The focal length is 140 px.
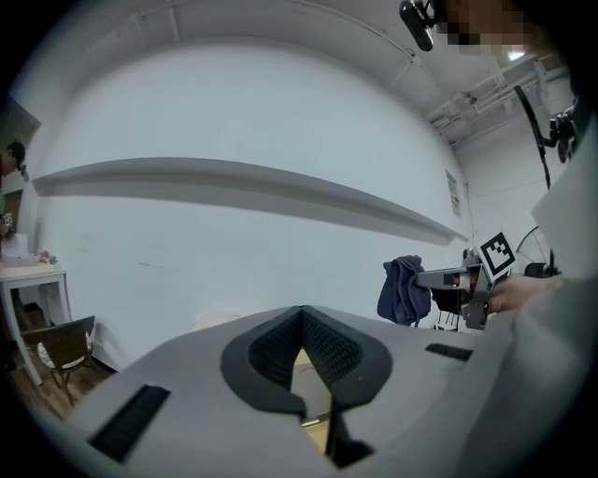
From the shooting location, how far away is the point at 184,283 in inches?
22.03

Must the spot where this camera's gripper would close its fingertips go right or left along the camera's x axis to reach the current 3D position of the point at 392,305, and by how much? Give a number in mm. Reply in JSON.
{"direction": "right", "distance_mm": 177}

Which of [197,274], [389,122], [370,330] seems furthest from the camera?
[389,122]

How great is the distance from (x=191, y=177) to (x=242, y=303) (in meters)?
0.70

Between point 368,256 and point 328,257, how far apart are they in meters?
0.29

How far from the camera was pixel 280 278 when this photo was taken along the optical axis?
2.273 feet

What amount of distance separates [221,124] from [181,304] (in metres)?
0.90

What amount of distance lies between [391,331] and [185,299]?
82.3cm

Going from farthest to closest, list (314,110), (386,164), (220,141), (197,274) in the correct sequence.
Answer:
(386,164) > (314,110) > (197,274) > (220,141)

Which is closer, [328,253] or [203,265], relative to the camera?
[203,265]

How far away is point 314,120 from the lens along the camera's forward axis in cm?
63.8

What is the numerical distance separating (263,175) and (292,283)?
553 millimetres

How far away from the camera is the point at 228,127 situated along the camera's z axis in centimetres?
51.1

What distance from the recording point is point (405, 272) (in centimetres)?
22.3

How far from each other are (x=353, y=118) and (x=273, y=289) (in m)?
1.17

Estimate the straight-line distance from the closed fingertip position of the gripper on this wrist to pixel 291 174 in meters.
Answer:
0.60

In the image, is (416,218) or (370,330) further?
(416,218)

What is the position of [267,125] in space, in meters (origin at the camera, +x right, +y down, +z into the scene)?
(-0.152, -0.546, 0.563)

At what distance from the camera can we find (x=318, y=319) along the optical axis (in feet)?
0.28

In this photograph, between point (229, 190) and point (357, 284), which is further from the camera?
point (357, 284)

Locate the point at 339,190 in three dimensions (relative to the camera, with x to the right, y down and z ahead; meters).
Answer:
(0.213, -0.253, 0.709)

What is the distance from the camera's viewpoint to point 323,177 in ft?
2.03

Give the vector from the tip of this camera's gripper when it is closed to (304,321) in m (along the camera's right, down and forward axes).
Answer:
(-0.004, 0.010, -0.012)

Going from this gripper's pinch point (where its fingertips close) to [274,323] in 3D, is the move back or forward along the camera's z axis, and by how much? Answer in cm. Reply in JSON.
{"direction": "back", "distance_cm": 2.9}

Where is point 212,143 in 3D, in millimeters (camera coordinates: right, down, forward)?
(-378, -418, 489)

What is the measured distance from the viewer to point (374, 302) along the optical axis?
846 millimetres

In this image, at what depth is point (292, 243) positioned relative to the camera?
2.363 ft
